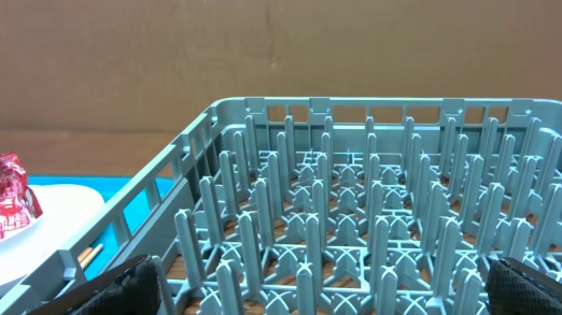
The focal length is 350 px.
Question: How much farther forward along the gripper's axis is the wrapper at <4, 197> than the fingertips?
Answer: 234 millimeters.

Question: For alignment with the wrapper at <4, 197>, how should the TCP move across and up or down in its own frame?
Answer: 335 millimeters left / 128 millimeters down.

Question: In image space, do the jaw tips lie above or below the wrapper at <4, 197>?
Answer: Below.

